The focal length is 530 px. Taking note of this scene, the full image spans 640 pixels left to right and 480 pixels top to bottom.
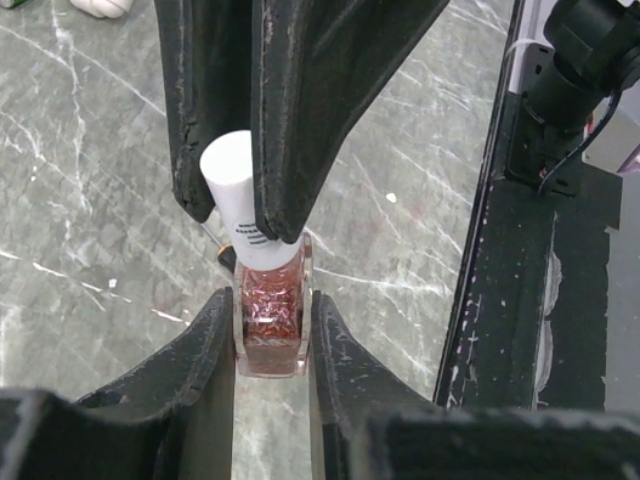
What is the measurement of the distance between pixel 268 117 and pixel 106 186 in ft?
1.25

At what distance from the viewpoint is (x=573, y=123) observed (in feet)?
1.68

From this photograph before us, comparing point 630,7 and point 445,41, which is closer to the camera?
point 630,7

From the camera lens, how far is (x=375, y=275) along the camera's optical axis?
0.43 m

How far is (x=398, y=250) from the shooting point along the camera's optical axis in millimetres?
445

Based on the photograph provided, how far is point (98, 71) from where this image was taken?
496 mm

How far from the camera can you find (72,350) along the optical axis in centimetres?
36.4

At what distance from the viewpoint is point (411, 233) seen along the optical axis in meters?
0.46

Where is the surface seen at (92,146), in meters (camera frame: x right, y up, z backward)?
(-0.199, 0.082, -0.452)

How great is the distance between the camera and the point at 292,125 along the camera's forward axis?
3.83 inches

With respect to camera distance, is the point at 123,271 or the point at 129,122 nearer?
the point at 123,271

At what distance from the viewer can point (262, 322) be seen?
0.464 feet

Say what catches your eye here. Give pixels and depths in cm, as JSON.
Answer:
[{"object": "white cap", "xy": [231, 179], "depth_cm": 10.4}, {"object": "bottle", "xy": [271, 339], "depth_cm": 14.6}]

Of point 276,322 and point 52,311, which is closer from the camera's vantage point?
point 276,322

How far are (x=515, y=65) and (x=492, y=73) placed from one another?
0.02 metres

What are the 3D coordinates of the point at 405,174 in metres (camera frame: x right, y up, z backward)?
(0.078, 0.060, -0.486)

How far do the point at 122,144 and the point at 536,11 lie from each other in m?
0.50

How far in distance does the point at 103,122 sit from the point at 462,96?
354mm
